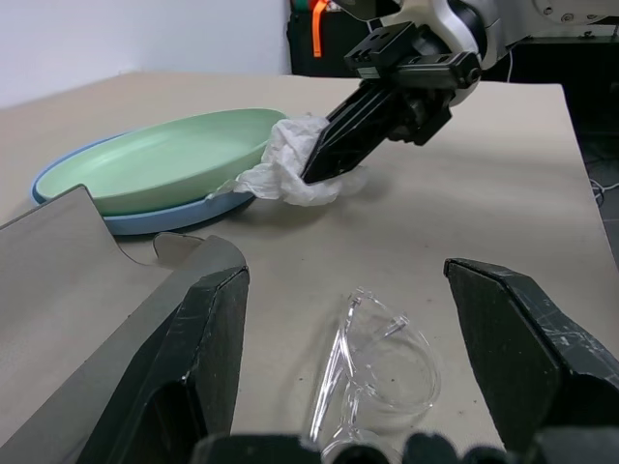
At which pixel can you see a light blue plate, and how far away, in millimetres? 146,220, 246 mm
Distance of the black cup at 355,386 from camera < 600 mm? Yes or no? I can't answer that: there isn't a black cup in the photo.
